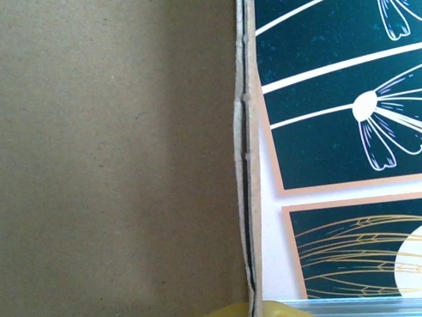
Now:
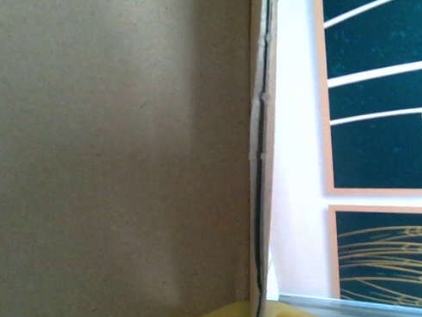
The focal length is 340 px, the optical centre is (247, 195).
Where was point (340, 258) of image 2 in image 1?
[301, 257]
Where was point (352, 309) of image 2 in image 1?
[322, 307]
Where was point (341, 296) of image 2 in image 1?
[308, 296]
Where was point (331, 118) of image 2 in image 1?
[270, 122]
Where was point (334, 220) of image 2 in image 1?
[290, 221]
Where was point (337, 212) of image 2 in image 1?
[291, 213]
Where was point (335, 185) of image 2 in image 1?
[285, 187]
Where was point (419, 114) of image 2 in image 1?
[350, 110]
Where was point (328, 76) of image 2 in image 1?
[262, 83]
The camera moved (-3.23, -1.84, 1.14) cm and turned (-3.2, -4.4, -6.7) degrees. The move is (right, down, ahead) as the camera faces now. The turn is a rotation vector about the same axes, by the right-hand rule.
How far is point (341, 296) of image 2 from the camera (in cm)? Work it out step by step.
Match in image 1: (308, 296)
Lens distortion: small
With the camera's turn undone = (308, 296) rotated by (3.2, 4.4, 6.7) degrees = (323, 285)
Shift in x = 323 - 341 = -18 px
Pixels from centre = 323 - 247 = 76 px
Depth = (focal length * move right - pixels from centre * move ahead) / shift = (340 * (-3.23) - 76 * 1.14) / (-18) = (-1098.2 - 86.64) / (-18) = -1184.84 / (-18) = 65.8 cm
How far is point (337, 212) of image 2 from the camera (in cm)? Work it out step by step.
Match in image 1: (291, 213)
Lens distortion: small
With the camera's turn undone = (291, 213) rotated by (3.2, 4.4, 6.7) degrees = (316, 201)
Shift in x = 316 - 337 = -21 px
Pixels from centre = 316 - 247 = 69 px
Depth = (focal length * move right - pixels from centre * move ahead) / shift = (340 * (-3.23) - 69 * 1.14) / (-21) = (-1098.2 - 78.66) / (-21) = -1176.86 / (-21) = 56.0 cm
